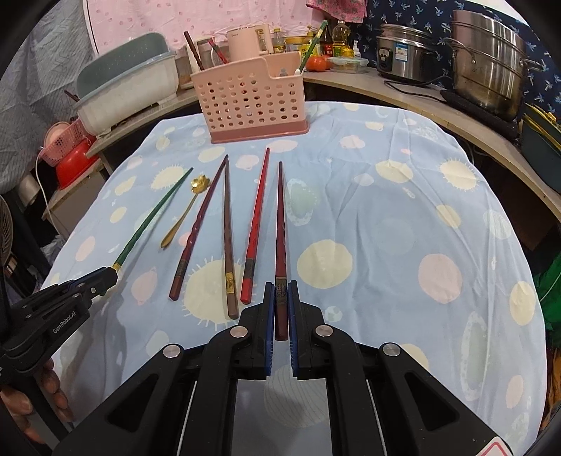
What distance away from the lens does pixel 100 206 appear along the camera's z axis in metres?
0.300

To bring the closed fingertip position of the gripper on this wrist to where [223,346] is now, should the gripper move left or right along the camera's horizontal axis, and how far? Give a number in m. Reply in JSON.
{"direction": "left", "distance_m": 0.020}

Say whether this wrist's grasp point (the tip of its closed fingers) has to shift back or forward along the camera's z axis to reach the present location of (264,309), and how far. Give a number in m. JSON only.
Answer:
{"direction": "back", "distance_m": 0.039}

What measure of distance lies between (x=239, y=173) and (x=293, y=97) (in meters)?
0.157

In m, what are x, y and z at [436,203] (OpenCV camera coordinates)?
(0.174, -0.037, 0.200)

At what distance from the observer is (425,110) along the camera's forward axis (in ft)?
1.209

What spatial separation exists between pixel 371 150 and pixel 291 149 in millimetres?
120

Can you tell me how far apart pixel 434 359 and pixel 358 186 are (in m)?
0.191

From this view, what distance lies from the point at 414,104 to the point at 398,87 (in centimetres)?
20.7

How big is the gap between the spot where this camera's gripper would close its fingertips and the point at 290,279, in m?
0.045

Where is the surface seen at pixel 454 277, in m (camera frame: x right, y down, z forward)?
(0.151, 0.037, 0.145)

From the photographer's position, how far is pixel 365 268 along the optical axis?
16.9 cm

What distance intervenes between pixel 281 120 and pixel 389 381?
36.9 centimetres

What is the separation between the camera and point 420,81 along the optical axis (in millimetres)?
559

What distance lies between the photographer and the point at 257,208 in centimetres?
22.9

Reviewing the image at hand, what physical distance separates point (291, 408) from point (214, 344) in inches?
3.48

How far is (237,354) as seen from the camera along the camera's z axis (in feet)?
0.213

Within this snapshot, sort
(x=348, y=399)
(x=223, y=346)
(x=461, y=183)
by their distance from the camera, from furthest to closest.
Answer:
(x=461, y=183), (x=223, y=346), (x=348, y=399)

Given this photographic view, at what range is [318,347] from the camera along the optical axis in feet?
0.221

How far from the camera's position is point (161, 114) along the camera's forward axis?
50.7 centimetres

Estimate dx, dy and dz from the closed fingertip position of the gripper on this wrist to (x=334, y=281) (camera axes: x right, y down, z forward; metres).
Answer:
(0.040, -0.001, 0.037)

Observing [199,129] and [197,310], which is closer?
[197,310]

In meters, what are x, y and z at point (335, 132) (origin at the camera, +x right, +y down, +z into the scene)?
(0.088, -0.173, 0.329)

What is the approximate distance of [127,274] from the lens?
194 mm

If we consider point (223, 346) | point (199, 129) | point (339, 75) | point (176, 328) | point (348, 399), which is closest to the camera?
point (348, 399)

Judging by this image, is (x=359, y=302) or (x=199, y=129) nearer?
(x=359, y=302)
